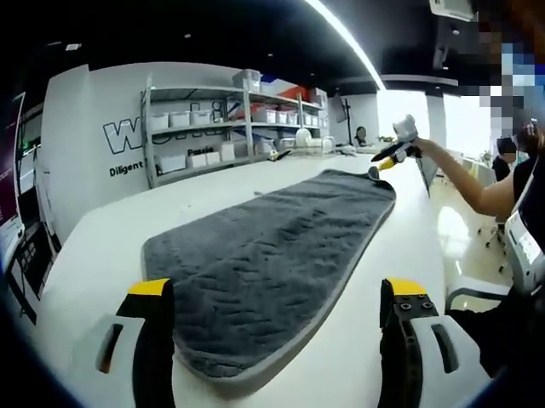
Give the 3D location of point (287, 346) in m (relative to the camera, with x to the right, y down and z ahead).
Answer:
(0.009, 0.113, 0.111)

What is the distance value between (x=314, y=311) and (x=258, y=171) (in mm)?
928

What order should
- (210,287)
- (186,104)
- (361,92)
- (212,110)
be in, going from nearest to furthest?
(210,287), (186,104), (212,110), (361,92)

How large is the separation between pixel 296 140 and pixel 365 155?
28.49 inches

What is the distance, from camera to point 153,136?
2.03 meters

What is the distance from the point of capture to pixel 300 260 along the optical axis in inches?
8.79

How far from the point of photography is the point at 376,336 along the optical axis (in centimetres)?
10.6

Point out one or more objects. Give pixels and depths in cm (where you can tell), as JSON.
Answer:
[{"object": "white table", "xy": [102, 246]}, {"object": "long grey towel", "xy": [272, 246], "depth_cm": 24.8}]

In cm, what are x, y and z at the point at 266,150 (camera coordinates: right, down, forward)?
(-18.0, -98.9, 320.8)

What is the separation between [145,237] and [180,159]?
2.24 metres

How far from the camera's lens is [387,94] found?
421.4 cm

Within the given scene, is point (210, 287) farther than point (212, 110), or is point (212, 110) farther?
point (212, 110)

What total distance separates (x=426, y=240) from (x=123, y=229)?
67.9 cm

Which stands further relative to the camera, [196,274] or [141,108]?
[141,108]

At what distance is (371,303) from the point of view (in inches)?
5.67

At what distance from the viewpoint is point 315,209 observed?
1.187 feet

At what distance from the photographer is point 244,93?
2379mm

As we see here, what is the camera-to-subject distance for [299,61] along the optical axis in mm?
3094
